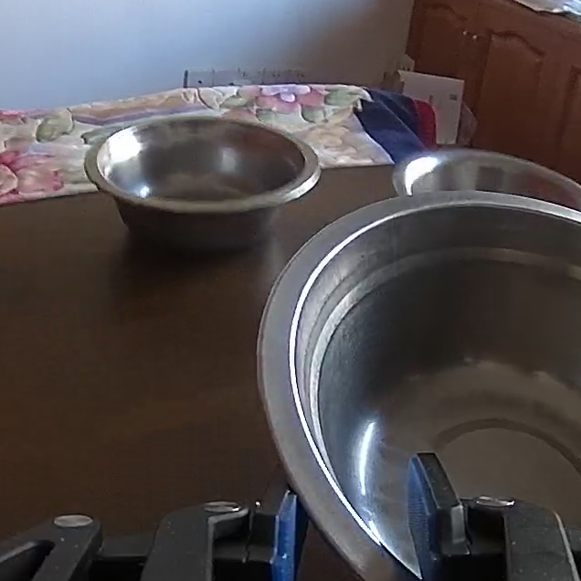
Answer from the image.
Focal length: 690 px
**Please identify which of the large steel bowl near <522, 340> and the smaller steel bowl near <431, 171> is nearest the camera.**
large steel bowl

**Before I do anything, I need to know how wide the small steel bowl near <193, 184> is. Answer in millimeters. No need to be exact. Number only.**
118

